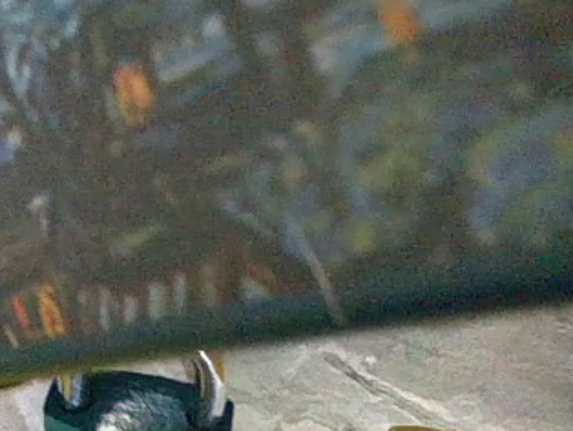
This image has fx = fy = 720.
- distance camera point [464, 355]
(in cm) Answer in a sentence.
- Point [464, 355] lies at roughly 11.4 centimetres from the camera.
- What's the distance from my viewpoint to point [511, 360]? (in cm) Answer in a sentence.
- The distance from the camera to point [511, 360] is 11.0 centimetres.
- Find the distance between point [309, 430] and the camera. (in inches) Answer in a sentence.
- Point [309, 430] sits 5.3 inches from the camera.
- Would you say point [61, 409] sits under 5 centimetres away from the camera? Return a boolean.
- False
